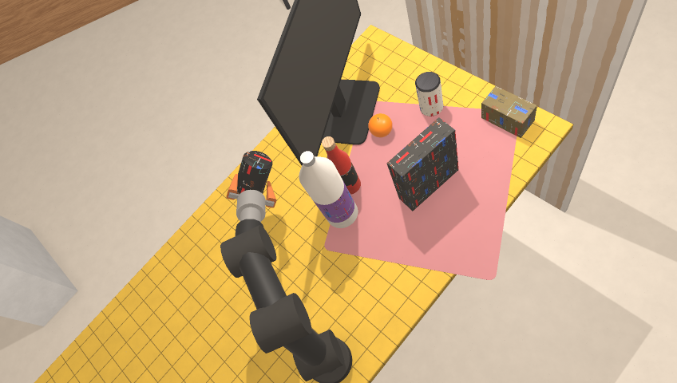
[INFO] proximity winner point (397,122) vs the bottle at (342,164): bottle at (342,164)
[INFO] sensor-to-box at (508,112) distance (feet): 4
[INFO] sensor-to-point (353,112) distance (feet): 5
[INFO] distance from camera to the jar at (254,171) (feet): 4
